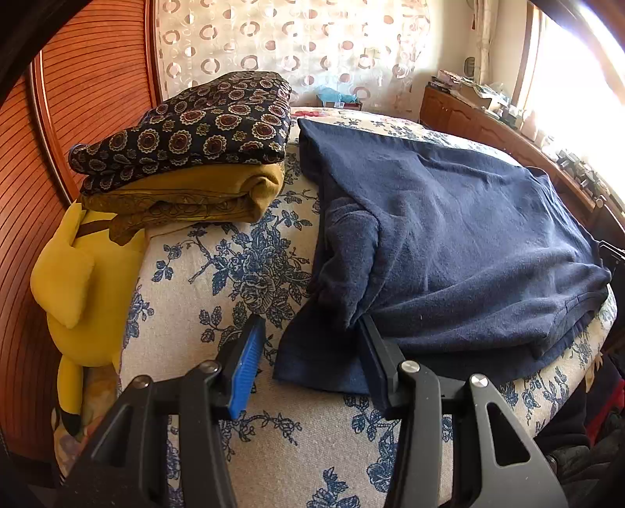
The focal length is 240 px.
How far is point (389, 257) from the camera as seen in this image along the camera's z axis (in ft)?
0.43

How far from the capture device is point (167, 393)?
6.1cm

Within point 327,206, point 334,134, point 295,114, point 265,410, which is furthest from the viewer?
point 295,114

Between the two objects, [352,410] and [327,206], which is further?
[327,206]

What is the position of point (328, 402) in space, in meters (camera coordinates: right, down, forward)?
(0.009, 0.071, 0.105)

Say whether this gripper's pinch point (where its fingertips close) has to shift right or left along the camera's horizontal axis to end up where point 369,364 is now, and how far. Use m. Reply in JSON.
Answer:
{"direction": "right", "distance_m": 0.024}

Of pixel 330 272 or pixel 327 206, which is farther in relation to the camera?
pixel 327 206

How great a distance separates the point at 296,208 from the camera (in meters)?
0.19

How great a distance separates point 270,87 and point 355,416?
28.6cm

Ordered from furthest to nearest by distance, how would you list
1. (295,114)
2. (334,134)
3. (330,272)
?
(295,114), (334,134), (330,272)

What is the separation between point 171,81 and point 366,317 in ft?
7.25

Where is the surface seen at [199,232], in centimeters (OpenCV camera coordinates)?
(-8.3, -2.1, 16.7)

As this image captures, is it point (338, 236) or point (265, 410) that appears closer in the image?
point (265, 410)

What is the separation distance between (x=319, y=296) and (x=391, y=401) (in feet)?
0.23

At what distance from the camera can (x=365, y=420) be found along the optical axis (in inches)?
3.91

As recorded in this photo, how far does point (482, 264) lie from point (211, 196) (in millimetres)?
203

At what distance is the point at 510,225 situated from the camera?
193 millimetres

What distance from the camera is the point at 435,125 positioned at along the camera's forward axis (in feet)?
5.50

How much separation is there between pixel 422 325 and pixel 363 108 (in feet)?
7.08

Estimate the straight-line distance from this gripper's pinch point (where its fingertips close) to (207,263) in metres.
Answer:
0.08

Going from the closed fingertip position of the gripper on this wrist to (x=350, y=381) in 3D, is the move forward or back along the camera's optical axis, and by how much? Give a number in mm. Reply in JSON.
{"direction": "back", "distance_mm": 22}

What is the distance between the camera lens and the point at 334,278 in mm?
124

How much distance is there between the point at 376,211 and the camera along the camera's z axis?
153mm

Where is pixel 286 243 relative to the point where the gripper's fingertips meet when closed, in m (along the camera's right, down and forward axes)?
(-0.016, -0.046, 0.036)

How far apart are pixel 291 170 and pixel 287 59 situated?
1880mm

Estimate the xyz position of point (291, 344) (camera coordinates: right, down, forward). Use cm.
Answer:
(-1.0, 4.3, 11.8)

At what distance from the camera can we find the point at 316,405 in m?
0.10
